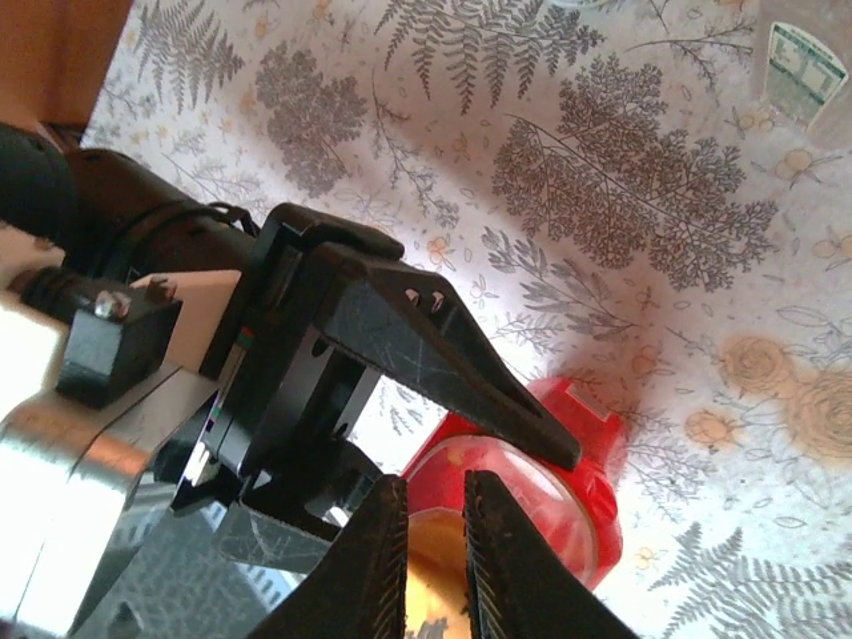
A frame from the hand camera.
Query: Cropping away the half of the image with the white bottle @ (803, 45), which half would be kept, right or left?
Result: Left
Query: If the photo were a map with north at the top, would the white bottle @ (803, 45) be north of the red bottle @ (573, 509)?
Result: Yes
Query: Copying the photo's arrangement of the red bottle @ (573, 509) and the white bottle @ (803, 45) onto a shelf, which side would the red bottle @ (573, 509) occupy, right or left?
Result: Left
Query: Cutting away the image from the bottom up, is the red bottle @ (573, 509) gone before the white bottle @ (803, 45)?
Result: Yes
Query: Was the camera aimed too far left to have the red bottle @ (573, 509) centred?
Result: Yes
